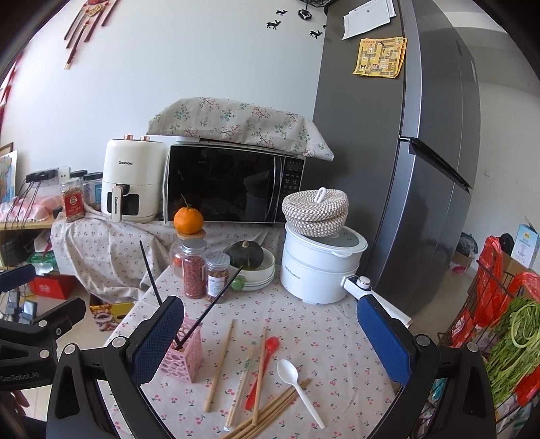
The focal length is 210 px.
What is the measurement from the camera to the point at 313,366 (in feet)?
1.174

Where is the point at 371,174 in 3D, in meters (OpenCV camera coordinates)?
(0.334, -0.211, 0.618)

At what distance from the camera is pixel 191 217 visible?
1.687ft

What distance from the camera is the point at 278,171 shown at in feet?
2.166

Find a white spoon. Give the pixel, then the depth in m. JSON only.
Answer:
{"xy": [297, 385], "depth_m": 0.299}

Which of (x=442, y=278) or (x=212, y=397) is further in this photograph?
(x=442, y=278)

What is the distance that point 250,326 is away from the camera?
444 mm

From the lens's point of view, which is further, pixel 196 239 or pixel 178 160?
pixel 178 160

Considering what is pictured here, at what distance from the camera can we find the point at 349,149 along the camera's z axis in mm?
704

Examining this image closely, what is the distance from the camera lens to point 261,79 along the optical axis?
2.539ft

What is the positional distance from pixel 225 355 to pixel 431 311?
4.391 ft

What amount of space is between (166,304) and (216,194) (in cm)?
57.8

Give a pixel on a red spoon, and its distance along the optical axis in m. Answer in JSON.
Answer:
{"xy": [265, 365], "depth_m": 0.351}

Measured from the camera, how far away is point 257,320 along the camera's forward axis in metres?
0.464

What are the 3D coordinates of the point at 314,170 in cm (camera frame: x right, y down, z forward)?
(19.9, -31.5, 92.7)

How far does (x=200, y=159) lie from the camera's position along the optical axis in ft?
1.852

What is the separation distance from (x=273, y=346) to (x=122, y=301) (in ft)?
1.975

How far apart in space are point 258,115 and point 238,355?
62.8 centimetres
